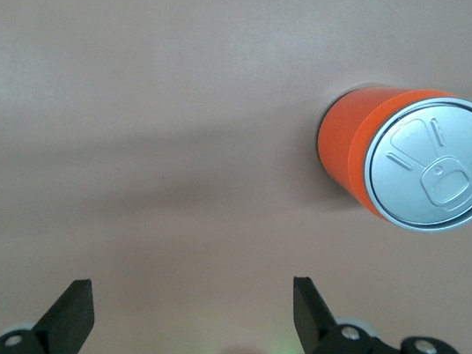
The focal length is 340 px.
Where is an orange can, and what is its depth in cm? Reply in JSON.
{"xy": [410, 151], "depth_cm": 39.4}
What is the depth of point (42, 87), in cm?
60.9
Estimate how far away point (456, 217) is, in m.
0.412
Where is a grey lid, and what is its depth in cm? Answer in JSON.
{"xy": [430, 164], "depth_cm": 39.6}
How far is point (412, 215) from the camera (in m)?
0.410
